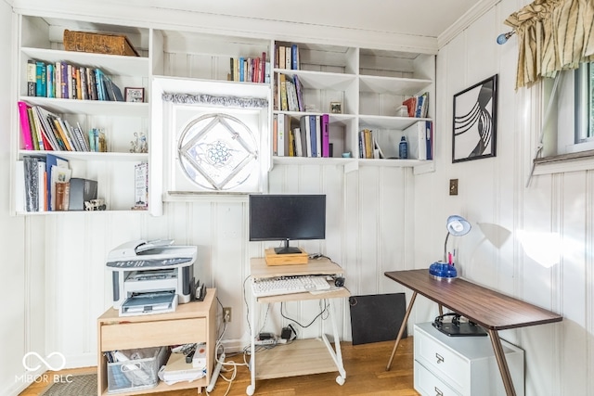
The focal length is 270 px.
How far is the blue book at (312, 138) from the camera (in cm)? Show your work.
Opposite edges: (312, 115), (314, 157)
Physical size ≈ 30.7 cm
Size in pixels = √((314 − 312)² + (157 − 115)²) = 42 px
Distance from the camera = focal length × physical size ÷ size in pixels = 270 × 30.7 ÷ 42 = 197.4 cm
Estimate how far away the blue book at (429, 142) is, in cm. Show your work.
Opposite edges: (429, 121), (429, 159)
Physical size ≈ 30.3 cm
Size in pixels = 159 − 121 = 38 px
Distance from the camera = focal length × physical size ÷ size in pixels = 270 × 30.3 ÷ 38 = 215.3 cm
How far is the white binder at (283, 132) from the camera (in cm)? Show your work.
Opposite edges: (283, 113), (282, 156)
Physical size ≈ 30.6 cm
Size in pixels = √((283 − 282)² + (156 − 113)²) = 43 px
Distance from the camera = focal length × physical size ÷ size in pixels = 270 × 30.6 ÷ 43 = 192.1 cm
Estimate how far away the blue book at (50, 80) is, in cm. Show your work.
Opposite edges: (50, 63), (50, 97)
Physical size ≈ 22.4 cm
Size in pixels = 97 − 63 = 34 px
Distance from the camera = focal length × physical size ÷ size in pixels = 270 × 22.4 ÷ 34 = 177.9 cm
